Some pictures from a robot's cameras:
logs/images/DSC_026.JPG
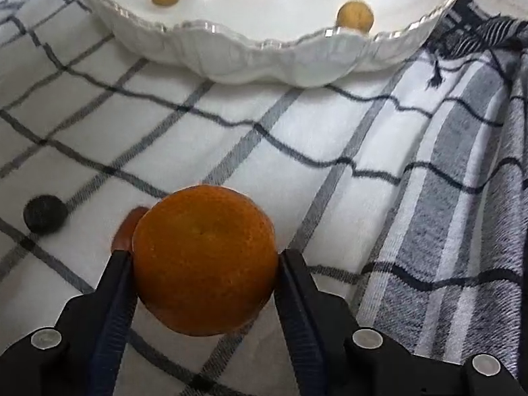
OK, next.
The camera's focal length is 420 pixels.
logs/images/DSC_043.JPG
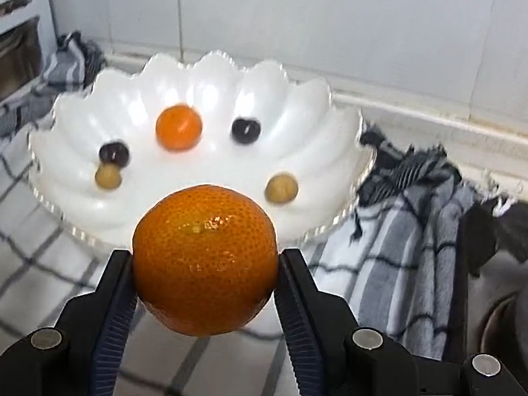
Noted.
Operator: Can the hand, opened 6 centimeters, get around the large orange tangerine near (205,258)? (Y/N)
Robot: Y
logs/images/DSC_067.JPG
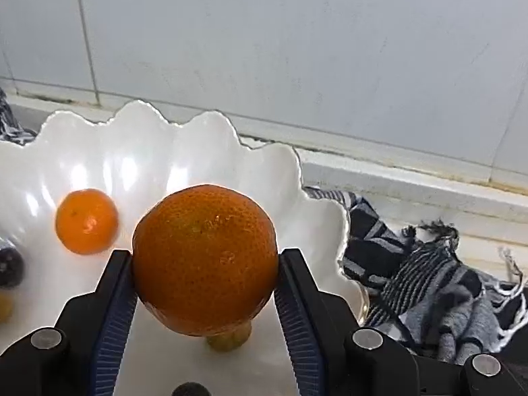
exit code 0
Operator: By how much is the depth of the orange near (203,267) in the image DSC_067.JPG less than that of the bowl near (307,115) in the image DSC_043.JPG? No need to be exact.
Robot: 30 centimeters
